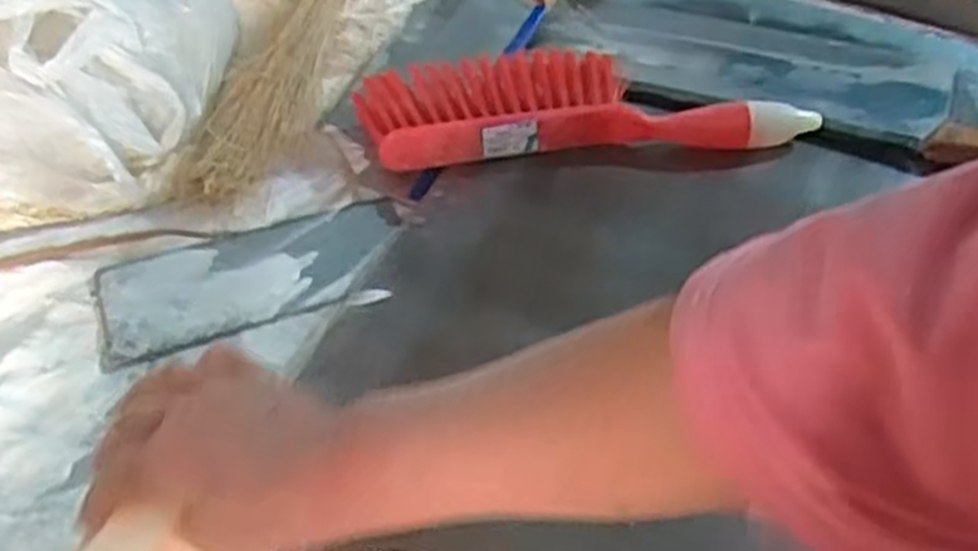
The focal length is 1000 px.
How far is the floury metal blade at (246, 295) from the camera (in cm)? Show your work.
Edge pixels: (95, 305), (400, 224)
Real size ≈ 20.6 cm
Size in pixels = sqrt((400 - 95)^2 + (305 - 224)^2) = 316 px
Distance = focal length * real size / size in pixels = 1000 * 20.6 / 316 = 65.2 cm
